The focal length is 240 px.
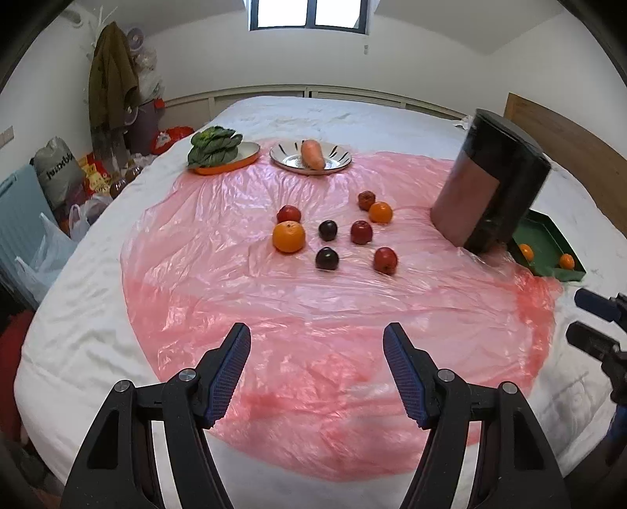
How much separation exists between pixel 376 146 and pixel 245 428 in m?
0.691

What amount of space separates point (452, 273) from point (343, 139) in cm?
52.4

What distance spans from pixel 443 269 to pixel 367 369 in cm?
18.6

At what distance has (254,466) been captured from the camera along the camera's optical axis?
0.127 m

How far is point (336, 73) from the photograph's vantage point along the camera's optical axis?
143.4 cm

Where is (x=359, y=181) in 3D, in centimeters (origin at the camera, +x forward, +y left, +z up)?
(44.5, -8.7, 16.1)

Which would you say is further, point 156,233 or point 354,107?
point 354,107

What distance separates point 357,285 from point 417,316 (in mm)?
76

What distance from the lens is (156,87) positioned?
124.5 centimetres

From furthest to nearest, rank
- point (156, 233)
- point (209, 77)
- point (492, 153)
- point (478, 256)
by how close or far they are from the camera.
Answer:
point (209, 77), point (478, 256), point (156, 233), point (492, 153)

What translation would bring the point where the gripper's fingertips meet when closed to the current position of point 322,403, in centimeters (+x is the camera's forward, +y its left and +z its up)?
(3.5, -0.6, -7.4)

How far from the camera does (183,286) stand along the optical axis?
24.5 cm

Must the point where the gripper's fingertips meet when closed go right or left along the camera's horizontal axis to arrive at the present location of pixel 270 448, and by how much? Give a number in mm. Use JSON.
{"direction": "left", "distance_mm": 33}

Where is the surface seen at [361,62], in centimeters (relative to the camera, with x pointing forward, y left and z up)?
(135.2, -36.7, 156.8)

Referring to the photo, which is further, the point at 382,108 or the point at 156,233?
the point at 382,108

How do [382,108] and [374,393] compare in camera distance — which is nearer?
[374,393]

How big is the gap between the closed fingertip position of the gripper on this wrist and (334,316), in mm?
104

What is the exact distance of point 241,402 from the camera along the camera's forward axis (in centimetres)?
16.4

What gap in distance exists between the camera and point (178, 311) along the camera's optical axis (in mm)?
221

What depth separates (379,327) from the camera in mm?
223

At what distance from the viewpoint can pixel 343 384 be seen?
17.8cm

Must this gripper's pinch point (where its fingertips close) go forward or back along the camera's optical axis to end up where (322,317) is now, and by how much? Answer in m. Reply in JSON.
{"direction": "forward", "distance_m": 0.100}

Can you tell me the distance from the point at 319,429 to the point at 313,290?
0.144m

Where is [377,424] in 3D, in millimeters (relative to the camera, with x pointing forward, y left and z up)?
(153, -49, -124)

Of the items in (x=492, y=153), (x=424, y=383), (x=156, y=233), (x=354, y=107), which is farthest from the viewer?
(x=354, y=107)

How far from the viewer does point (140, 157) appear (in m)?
1.250

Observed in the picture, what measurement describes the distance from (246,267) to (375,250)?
16.8 centimetres
